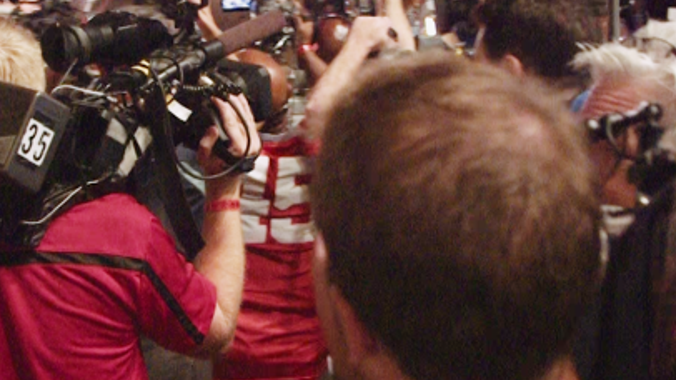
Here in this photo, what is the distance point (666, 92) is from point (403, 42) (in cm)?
153

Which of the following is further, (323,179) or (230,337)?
(230,337)

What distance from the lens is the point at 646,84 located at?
1.82 meters

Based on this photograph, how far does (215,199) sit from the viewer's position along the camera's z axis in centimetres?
207

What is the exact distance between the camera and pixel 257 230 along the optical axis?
3019mm

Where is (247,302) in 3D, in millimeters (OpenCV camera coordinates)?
(-233, 288, 3037)

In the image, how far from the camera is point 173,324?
1.86 meters

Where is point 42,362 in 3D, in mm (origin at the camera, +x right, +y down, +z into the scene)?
(-440, 257, 1745)

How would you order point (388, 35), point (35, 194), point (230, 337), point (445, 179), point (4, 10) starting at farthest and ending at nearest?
1. point (4, 10)
2. point (388, 35)
3. point (230, 337)
4. point (35, 194)
5. point (445, 179)

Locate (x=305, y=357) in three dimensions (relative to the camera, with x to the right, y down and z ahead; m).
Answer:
(-0.08, 0.43, 3.05)

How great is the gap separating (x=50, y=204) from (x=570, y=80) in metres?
1.13

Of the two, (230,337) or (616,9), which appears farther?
(616,9)

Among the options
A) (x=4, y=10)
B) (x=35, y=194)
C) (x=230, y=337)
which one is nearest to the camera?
(x=35, y=194)

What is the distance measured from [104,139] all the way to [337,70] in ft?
3.53

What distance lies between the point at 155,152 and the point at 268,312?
3.84 ft

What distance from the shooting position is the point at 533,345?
97cm

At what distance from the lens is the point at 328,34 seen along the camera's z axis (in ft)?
11.8

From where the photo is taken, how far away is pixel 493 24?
2851 millimetres

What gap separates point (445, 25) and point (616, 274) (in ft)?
11.9

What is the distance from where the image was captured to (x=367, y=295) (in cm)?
98

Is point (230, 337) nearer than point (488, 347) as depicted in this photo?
No

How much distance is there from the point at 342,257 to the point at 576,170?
20 cm

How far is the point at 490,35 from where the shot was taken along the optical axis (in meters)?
2.85
